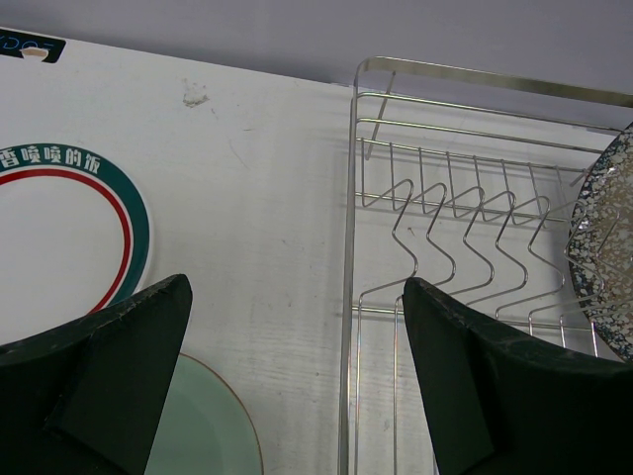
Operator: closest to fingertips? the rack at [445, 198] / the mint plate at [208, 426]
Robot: The mint plate is nearer.
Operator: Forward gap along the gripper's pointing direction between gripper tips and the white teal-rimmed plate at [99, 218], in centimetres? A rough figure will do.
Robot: About 15 cm, forward only.
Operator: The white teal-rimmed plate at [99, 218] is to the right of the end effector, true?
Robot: no
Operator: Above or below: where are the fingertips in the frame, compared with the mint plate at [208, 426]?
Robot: In the frame, the fingertips are above the mint plate at [208, 426].
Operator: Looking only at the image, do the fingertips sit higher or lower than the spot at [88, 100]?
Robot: The fingertips are lower in the image.
